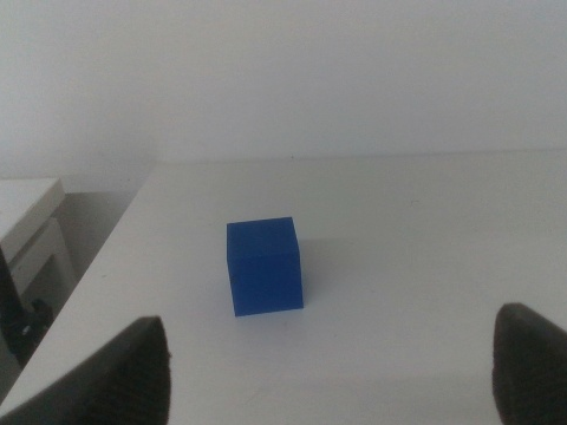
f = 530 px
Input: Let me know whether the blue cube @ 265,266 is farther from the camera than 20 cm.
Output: yes
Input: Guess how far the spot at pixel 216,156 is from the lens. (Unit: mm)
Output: Roughly 652 mm from the viewpoint.
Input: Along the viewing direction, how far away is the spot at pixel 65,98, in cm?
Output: The depth is 63.8 cm.
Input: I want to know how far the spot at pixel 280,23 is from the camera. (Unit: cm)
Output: Maybe 57.2 cm.
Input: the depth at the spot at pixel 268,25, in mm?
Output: The depth is 574 mm.
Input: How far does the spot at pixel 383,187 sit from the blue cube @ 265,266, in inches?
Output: It comes to 9.4 in.
